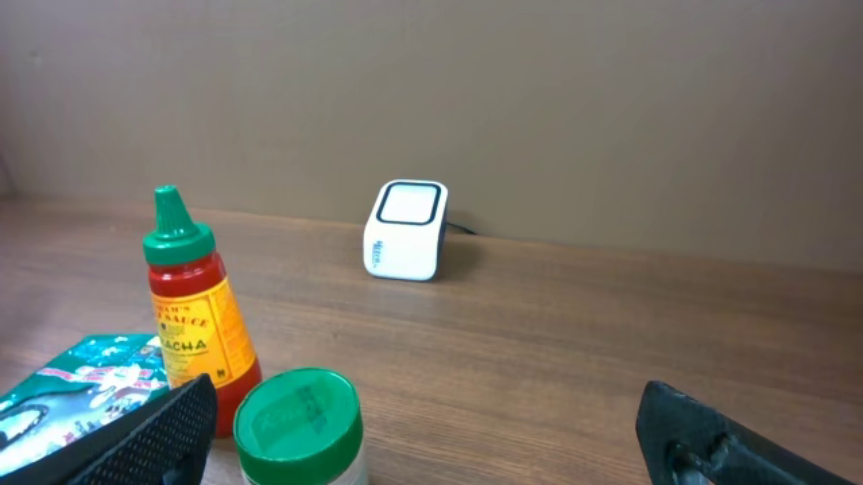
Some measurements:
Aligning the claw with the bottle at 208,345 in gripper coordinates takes 14.4 centimetres left and 10.9 centimetres down.
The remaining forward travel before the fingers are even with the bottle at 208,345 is 15.7 centimetres.
